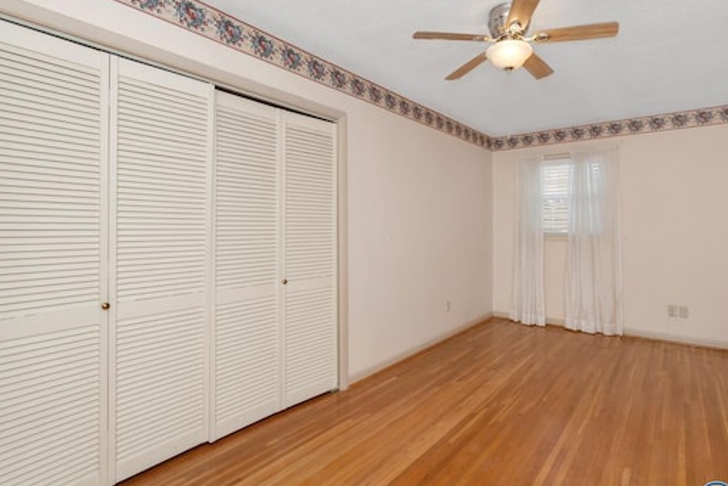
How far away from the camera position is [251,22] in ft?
8.02

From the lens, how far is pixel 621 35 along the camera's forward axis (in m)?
2.41

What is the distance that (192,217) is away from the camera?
7.49 feet

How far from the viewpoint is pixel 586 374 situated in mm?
3393

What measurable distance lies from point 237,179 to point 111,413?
1420 mm

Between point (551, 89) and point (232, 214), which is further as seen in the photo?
point (551, 89)

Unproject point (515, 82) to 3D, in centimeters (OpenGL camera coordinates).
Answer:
(138, 146, -333)

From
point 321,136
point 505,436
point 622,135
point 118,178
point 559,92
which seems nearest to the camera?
point 118,178

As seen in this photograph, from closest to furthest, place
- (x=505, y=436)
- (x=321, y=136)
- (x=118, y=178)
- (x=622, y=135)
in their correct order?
1. (x=118, y=178)
2. (x=505, y=436)
3. (x=321, y=136)
4. (x=622, y=135)

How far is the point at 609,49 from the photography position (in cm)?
262

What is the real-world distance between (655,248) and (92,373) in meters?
5.33

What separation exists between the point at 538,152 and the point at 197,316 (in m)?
4.68

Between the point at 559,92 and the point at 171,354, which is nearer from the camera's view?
the point at 171,354

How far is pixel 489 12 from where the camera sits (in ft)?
7.16

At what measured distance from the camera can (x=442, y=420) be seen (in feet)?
8.79

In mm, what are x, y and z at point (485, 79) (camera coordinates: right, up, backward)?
(1079, 1452, -3262)

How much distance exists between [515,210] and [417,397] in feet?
10.7

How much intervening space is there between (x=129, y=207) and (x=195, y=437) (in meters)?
1.40

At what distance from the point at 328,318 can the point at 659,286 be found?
13.0 feet

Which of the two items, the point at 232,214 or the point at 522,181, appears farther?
the point at 522,181

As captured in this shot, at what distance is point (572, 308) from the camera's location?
4.80 meters

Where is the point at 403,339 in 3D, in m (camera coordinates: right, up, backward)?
(0.41, -0.96, -3.88)

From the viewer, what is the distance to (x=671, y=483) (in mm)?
1941
